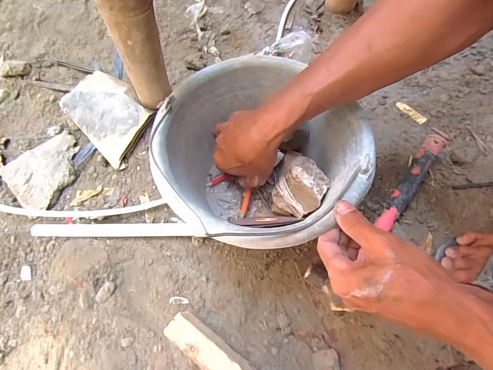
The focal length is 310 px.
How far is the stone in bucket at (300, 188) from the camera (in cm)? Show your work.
Edge pixels: (307, 157), (282, 215)
Physical size ~ 8.6 cm
Size in the image = sqrt((307 - 282)**2 + (215 - 157)**2) = 63 px
Distance from the camera = focal length * physical size / size in the image = 310 * 8.6 / 63 = 42.3 cm
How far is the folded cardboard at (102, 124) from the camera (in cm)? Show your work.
Edge pixels: (60, 99), (122, 168)
Physical size ~ 16.9 cm
Size in the image = sqrt((122 - 60)**2 + (168 - 99)**2) = 93 px
Distance from the camera = focal length * physical size / size in the image = 310 * 16.9 / 93 = 56.3 cm
